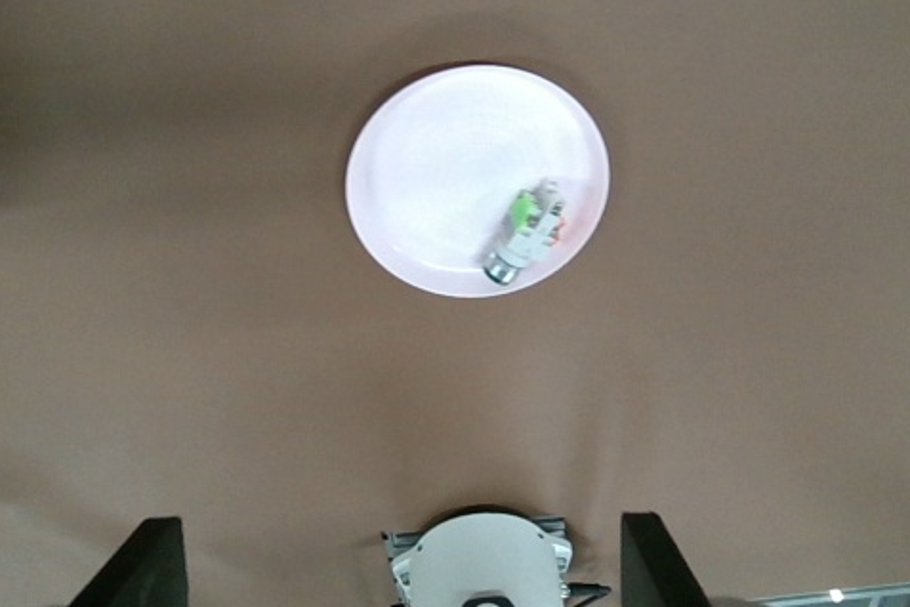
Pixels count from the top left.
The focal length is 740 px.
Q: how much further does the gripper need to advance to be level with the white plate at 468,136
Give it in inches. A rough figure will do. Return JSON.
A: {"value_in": 14}
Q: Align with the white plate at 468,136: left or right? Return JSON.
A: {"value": "right"}
